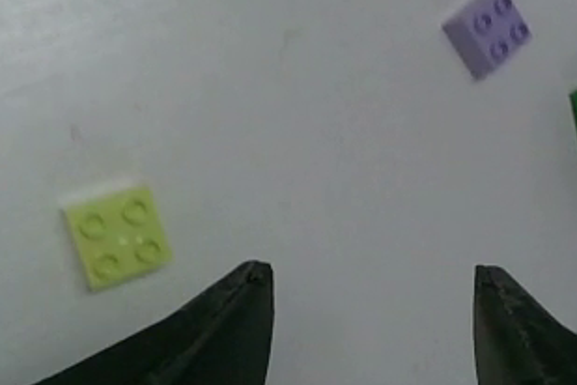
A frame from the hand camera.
Estimate the yellow-green lego at (118, 234)'s real width, not how big it looks in the image. I need it in cm. 3.0
What is the distance between the camera and the yellow-green lego at (118, 234) (cm)? 27.6
